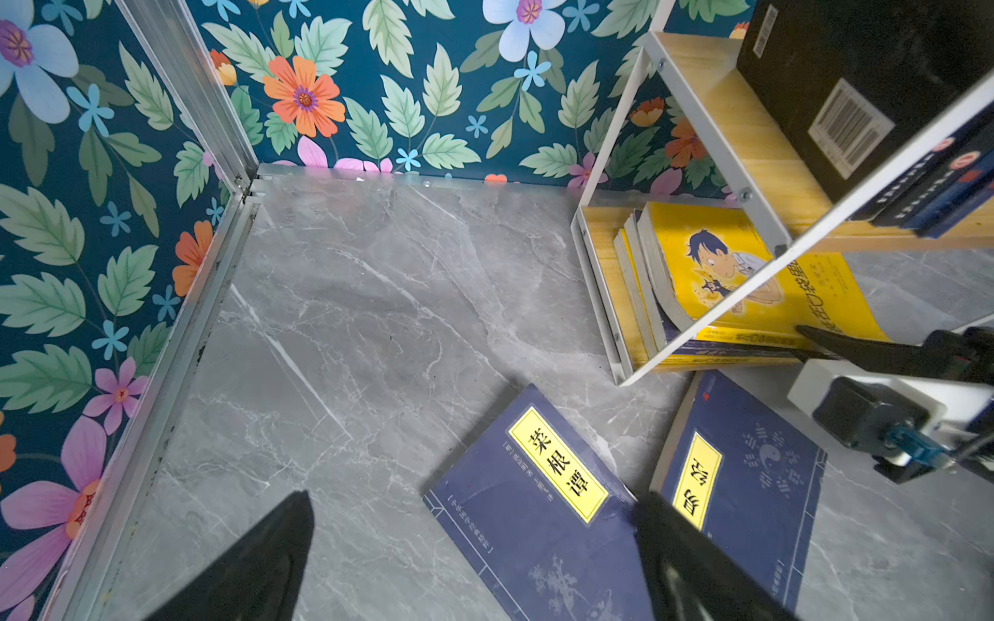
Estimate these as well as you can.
gap fingertips the yellow cartoon book near <715, 269>:
339 mm
